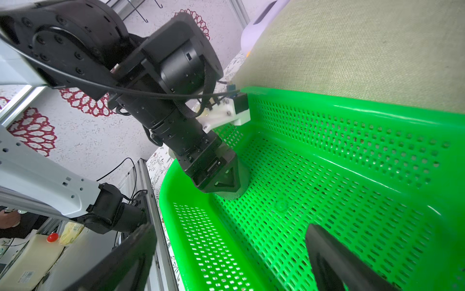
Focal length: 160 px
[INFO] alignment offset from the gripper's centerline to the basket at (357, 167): right by 171 mm, down by 39 mm
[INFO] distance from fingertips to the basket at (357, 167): 214 mm
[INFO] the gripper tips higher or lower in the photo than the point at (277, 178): lower
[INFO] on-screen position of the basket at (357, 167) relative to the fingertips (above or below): above
